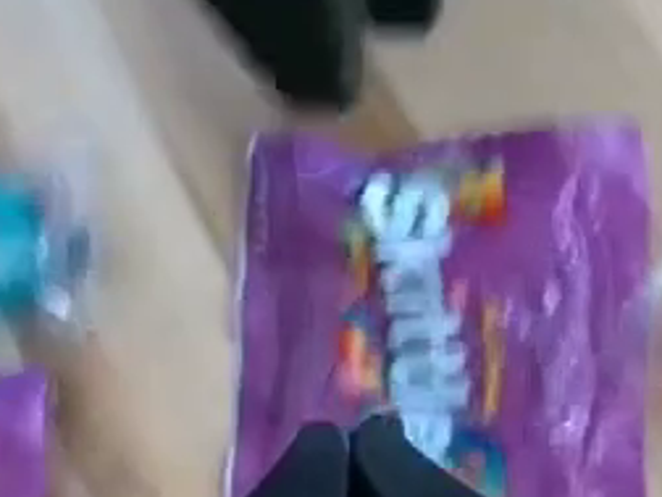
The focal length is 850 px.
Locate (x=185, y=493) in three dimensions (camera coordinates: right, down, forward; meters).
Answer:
(-0.027, 0.046, 0.156)

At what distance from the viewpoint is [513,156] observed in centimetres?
15.6

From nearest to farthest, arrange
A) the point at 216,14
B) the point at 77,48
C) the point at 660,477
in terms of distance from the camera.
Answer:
1. the point at 216,14
2. the point at 660,477
3. the point at 77,48

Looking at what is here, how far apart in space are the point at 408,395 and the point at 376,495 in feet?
0.23

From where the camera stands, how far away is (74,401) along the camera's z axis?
0.529ft

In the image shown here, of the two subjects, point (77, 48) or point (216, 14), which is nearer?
point (216, 14)

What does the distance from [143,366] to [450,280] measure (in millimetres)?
60

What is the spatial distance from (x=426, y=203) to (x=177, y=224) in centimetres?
4.7

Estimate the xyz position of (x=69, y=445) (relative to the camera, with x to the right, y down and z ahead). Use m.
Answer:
(-0.051, 0.038, 0.160)

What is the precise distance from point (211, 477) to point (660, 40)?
11.3 cm

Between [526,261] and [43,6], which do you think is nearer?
[526,261]

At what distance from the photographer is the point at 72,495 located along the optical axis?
6.22 inches

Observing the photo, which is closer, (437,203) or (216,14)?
(216,14)

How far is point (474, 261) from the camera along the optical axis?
154 millimetres

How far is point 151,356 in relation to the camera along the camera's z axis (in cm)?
16.1

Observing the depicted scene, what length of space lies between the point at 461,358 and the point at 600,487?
3.2 cm

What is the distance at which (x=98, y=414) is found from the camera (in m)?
0.16

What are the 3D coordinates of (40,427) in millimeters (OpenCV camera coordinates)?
(-55, 34, 156)

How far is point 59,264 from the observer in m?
0.16

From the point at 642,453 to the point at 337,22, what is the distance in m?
0.09

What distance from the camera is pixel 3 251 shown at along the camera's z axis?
16.2cm

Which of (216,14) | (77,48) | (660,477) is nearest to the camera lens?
(216,14)

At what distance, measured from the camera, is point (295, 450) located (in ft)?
0.30
